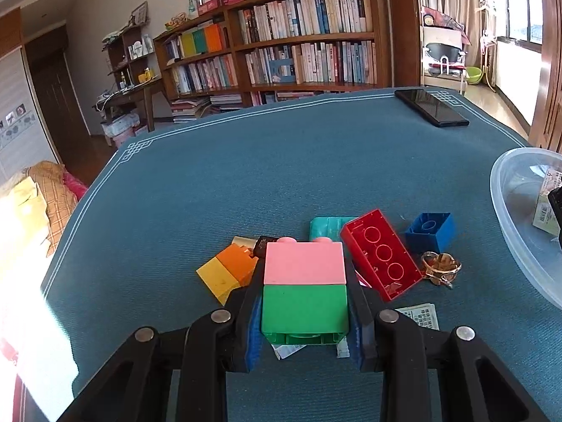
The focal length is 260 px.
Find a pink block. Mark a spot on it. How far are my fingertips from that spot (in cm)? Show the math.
Where the fingertips would meet: at (301, 268), depth ≈ 13.1 cm
Pink block: at (290, 262), depth ≈ 9.8 cm
Ahead = object depth - fingertip depth = 9.8 - 13.1 = -3.3 cm
Right of the fingertips ≈ -0.4 cm
Down from the fingertips ≈ -1.1 cm
Distance = √(ahead² + right² + down²) = √((-3.3)² + (-0.4)² + (-1.1)²) = 3.5 cm
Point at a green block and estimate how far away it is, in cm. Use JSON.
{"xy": [297, 313], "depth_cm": 8.5}
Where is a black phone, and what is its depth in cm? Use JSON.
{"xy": [435, 110], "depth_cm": 39.1}
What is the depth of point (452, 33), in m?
3.081
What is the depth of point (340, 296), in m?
0.089
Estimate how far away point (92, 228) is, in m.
0.275
